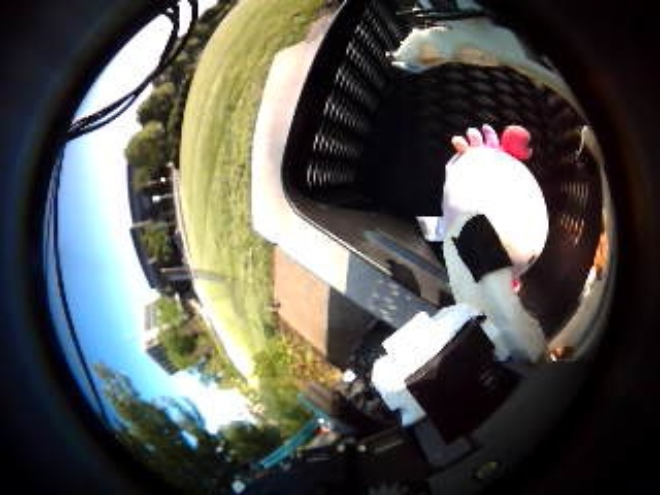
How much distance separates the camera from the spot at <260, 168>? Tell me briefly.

The spot at <260, 168> sits 15.9 in from the camera.

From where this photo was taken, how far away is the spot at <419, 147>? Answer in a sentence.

Seen from the camera, the spot at <419, 147> lies at a depth of 6.9 in.

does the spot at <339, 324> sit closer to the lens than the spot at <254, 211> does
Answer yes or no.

No.

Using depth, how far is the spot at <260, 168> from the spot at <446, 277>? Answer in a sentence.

The actual distance between the spot at <260, 168> and the spot at <446, 277> is close to 19.1 in.

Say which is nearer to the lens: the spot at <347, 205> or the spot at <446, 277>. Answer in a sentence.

Comparing how far the spot at <347, 205> and the spot at <446, 277> are from the camera, the nearer is the spot at <446, 277>.

